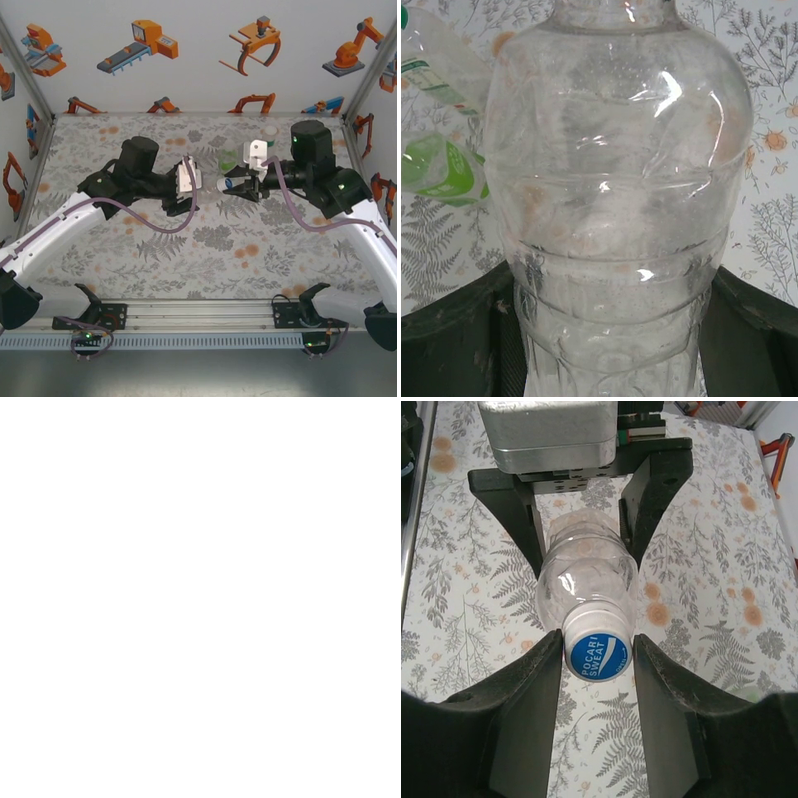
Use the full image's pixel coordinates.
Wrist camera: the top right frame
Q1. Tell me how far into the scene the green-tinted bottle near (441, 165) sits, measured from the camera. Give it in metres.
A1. About 0.363 metres.

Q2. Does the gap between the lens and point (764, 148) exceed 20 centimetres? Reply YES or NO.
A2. YES.

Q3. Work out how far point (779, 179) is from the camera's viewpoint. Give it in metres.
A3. Maybe 0.366 metres.

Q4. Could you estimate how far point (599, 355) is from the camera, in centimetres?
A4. That's 7.7 centimetres.

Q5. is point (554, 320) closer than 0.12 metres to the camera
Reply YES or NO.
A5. YES.

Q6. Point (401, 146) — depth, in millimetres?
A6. Its depth is about 336 millimetres.

